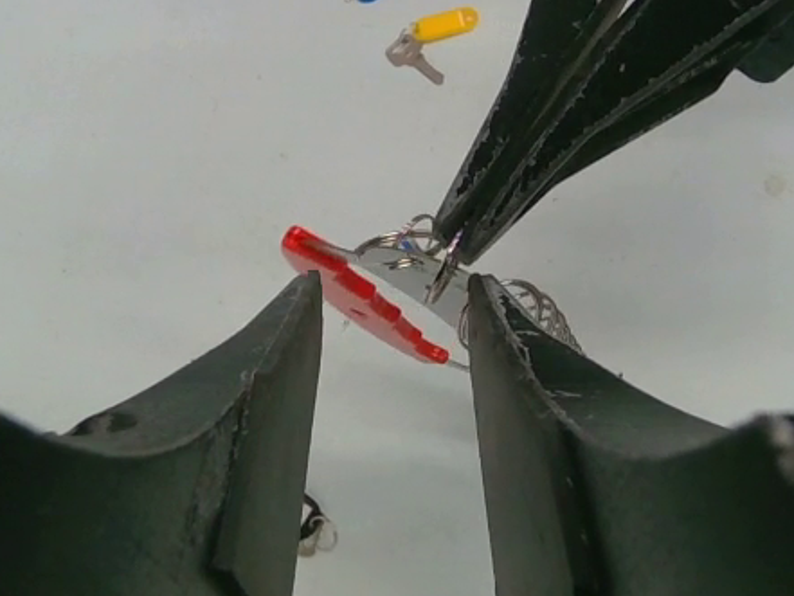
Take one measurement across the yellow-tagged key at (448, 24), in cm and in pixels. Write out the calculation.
Actual span ≈ 4.9 cm
Edge pixels: (413, 34), (479, 16)
Span in pixels = √((479 - 413)² + (34 - 16)²) = 68 px
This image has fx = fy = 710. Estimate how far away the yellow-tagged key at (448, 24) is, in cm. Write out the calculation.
Depth = focal length · actual span / span in pixels = 710 · 4.9 / 68 = 51.2 cm
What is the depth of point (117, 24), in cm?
60.3
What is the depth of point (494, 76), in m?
0.48
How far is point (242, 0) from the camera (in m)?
0.57
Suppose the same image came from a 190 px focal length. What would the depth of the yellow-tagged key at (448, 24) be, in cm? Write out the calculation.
Depth = focal length · actual span / span in pixels = 190 · 4.9 / 68 = 13.7 cm
